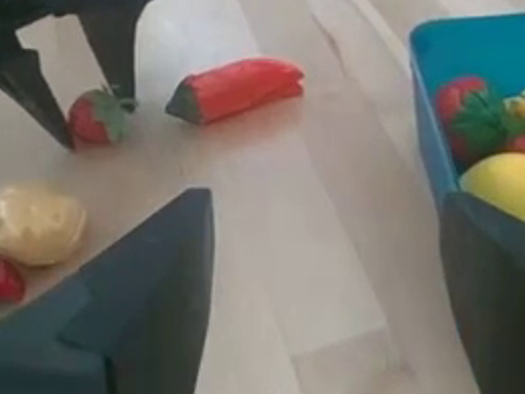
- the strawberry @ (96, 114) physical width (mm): 35
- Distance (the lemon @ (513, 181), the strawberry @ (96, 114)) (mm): 239
